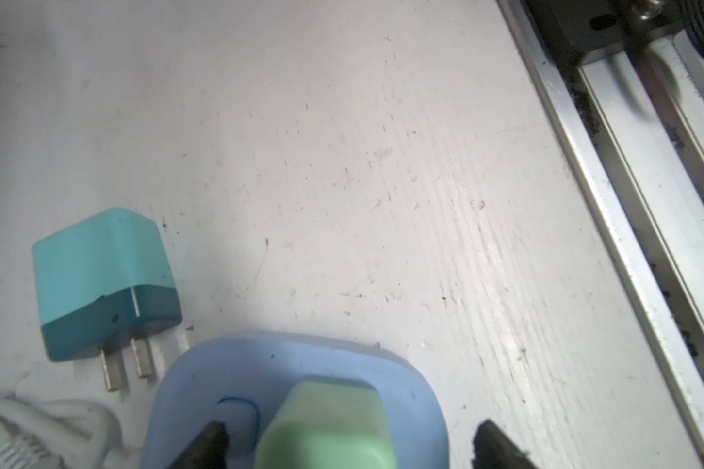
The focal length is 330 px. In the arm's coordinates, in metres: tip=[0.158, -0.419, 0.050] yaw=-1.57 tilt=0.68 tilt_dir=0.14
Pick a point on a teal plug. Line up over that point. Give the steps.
Teal plug: pixel (106, 286)
Spot straight below the gripper: (345, 437)
Offset right in the image: about -0.088 m
Offset up in the image: about 0.043 m
Image right, in the arm's axes = (cos(yaw), sin(yaw)) = (cos(-1.57), sin(-1.57)) = (0.001, -1.000)
Image up, in the arm's axes = (-sin(yaw), cos(yaw)) = (1.000, 0.001)
Move = offset right * image right + offset up * image up = -0.088 * (0.001, -1.000) + 0.043 * (1.000, 0.001) = (0.043, 0.088) m
Goal = tip + move = (0.158, -0.419) + (0.043, 0.088) = (0.201, -0.331) m
Distance to move = sqrt(0.043^2 + 0.088^2) = 0.098 m
Already lined up (within 0.02 m)? 0.098 >= 0.02, so no
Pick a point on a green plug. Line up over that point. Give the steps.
Green plug: pixel (326, 468)
Spot straight below the gripper: (345, 437)
Offset right in the image: about 0.001 m
Offset up in the image: about 0.007 m (measured in the arm's xy plane; from this camera angle, the point appears below the landing spot)
Image right, in the arm's axes = (cos(yaw), sin(yaw)) = (cos(-1.57), sin(-1.57)) = (0.001, -1.000)
Image up, in the arm's axes = (-sin(yaw), cos(yaw)) = (1.000, 0.001)
Move = offset right * image right + offset up * image up = 0.001 * (0.001, -1.000) + 0.007 * (1.000, 0.001) = (0.007, -0.001) m
Goal = tip + move = (0.158, -0.419) + (0.007, -0.001) = (0.165, -0.420) m
Distance to move = sqrt(0.007^2 + (-0.001)^2) = 0.007 m
Already lined up (within 0.02 m)? 0.007 < 0.02, so yes
